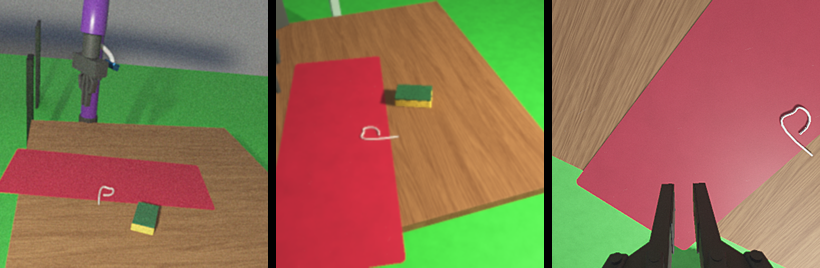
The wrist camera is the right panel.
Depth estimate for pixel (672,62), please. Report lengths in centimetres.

32.7

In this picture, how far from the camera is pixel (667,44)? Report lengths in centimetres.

31.8

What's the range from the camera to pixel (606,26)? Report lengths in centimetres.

30.7

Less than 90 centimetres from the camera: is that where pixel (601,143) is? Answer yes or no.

Yes.

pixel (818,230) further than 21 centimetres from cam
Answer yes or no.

Yes.

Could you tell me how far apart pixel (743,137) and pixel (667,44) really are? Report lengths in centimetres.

19.3

